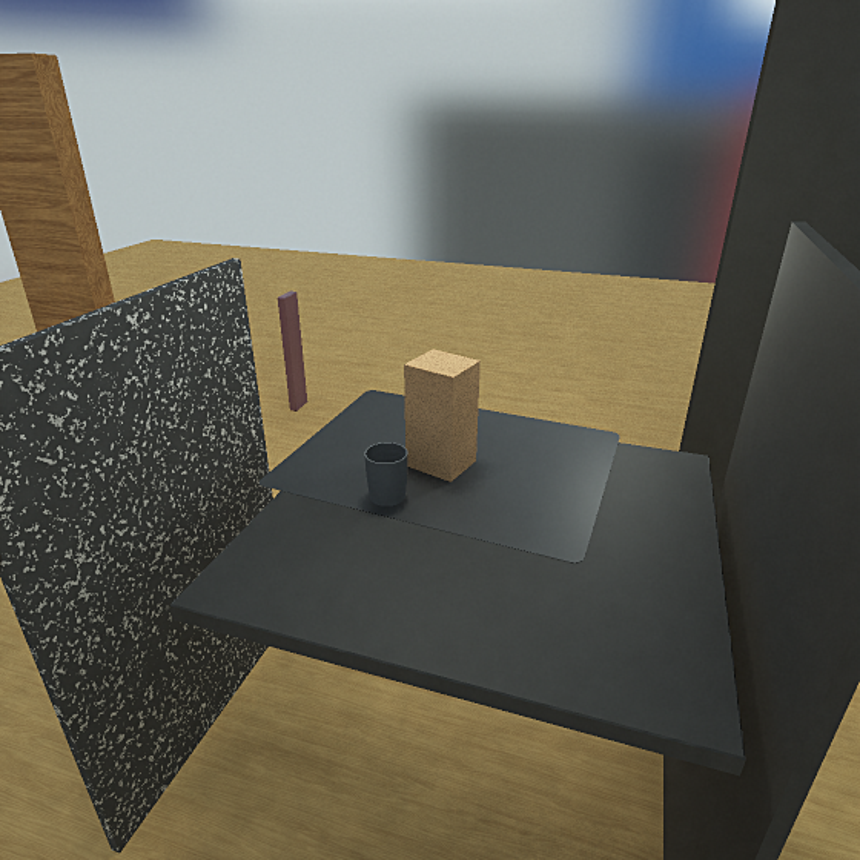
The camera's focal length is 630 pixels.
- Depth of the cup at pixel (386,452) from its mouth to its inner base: 83 millimetres
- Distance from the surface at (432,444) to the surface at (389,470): 122 millimetres
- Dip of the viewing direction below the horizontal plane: 28 degrees
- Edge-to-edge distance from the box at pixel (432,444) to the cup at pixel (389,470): 61 millimetres
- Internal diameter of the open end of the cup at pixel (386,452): 66 millimetres
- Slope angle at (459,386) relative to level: 90 degrees
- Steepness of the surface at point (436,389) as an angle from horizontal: 90 degrees
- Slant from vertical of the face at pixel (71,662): 0 degrees
